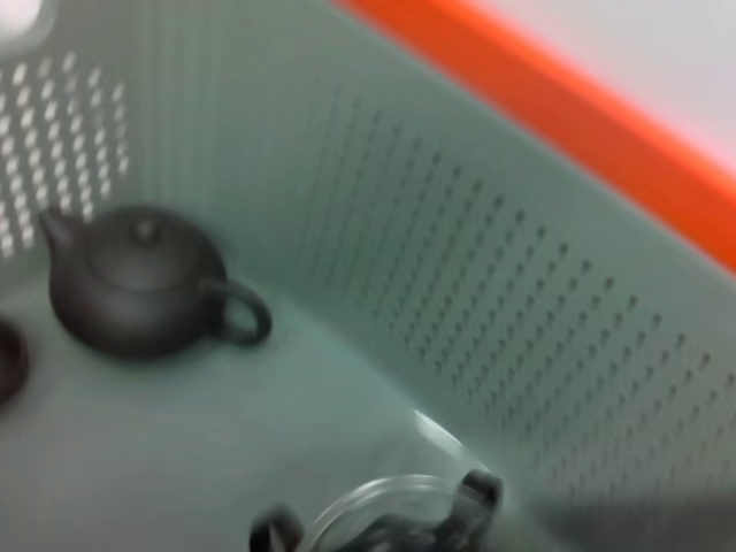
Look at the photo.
### Determine whether point (x=681, y=497) is positioned at a distance of less than 400 mm from the camera. Yes or no?
Yes

### Quick one: point (x=559, y=175) nearer the lens than point (x=60, y=247)? Yes or no?
Yes

### How far off is point (x=340, y=400) from whoever took this picture? Use mm. Roughly is fine.
Its depth is about 366 mm.

### Depth estimate for point (x=150, y=342), please. Use mm. Roughly is fine.
It's roughly 322 mm from the lens.

### What's the depth to point (x=144, y=304)? Use mm. Roughly is fine.
I'd estimate 318 mm.

### How far is point (x=144, y=304) away from point (x=681, y=497)? Use mm. Roughly is fine.
Best guess: 246 mm.

### How far is point (x=559, y=175) to point (x=150, y=342)? Use mm. Roughly is fine.
They're about 196 mm apart.

### Report the point-to-point distance between point (x=340, y=400) and point (x=608, y=413). Use mm. Roughly is fine.
They're about 137 mm apart.

